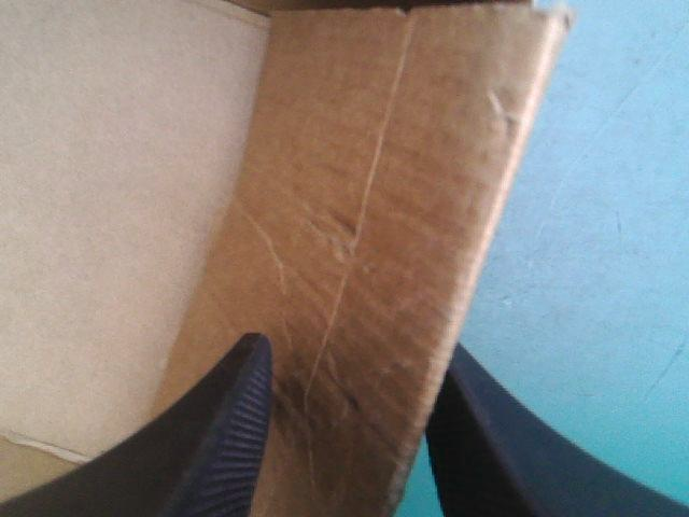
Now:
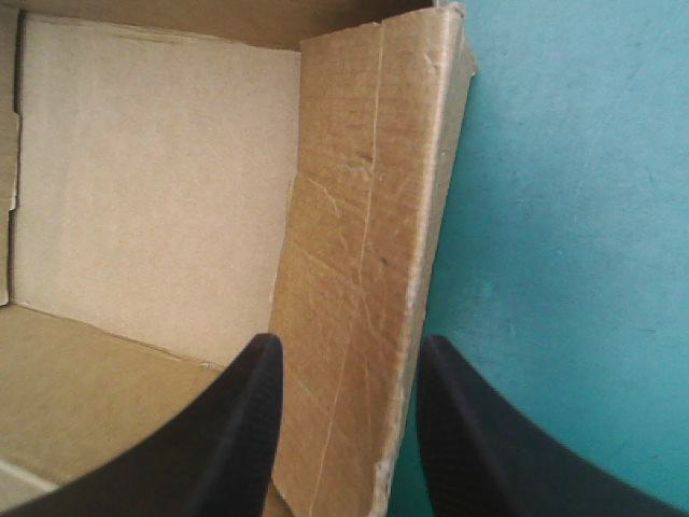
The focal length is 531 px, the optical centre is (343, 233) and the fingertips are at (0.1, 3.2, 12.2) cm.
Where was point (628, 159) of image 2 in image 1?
[599, 201]
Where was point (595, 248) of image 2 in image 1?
[546, 300]
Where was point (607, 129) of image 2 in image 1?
[584, 162]
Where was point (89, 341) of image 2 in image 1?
out of view
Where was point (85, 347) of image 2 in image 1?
out of view
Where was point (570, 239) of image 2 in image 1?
[519, 288]
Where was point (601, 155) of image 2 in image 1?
[571, 192]
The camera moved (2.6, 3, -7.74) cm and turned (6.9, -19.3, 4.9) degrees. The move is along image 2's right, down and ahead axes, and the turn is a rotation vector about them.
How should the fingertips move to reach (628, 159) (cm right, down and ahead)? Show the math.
In image 1: (599, 201)
Lens distortion: small
With the camera's turn undone = (599, 201) rotated by (-6.9, 19.3, -4.9) degrees = (871, 229)
Disparity in x = 871 - 628 = 243 px
Pixels from centre = 871 - 343 = 528 px
Depth = (focal length * move right - pixels from centre * move ahead) / disparity = (531 * 2.6 - 528 * (-7.74)) / 243 = (1380.6 - (-4086.72)) / 243 = 5467.32 / 243 = 22.5 cm
Right of the camera ~ 11.9 cm
Down from the camera ~ -3.1 cm
Offset = (right, down, depth) - fingertips = (11.9, -3.1, 22.5) - (0.1, 3.2, 12.2) = (11.8, -6.3, 10.3) cm
Would the fingertips close on that exact spot? no
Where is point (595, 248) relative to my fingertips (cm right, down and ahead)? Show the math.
In image 1: (546, 300)
Lens distortion: small
With the camera's turn undone = (546, 300) rotated by (-6.9, 19.3, -4.9) degrees = (811, 359)
Disparity in x = 811 - 595 = 216 px
Pixels from centre = 811 - 343 = 468 px
Depth = (focal length * move right - pixels from centre * move ahead) / disparity = (531 * 2.6 - 468 * (-7.74)) / 216 = (1380.6 - (-3622.32)) / 216 = 5002.92 / 216 = 23.2 cm
Right of the camera = (x - centre x) * depth / focal length = (595 - 343) * 23.2 / 531 = 11.0 cm
Down from the camera = (y - centre y) * depth / focal length = (248 - 233) * 23.2 / 531 = 0.7 cm
Offset = (right, down, depth) - fingertips = (11.0, 0.7, 23.2) - (0.1, 3.2, 12.2) = (10.9, -2.5, 11.0) cm
Would the fingertips close on that exact spot? no
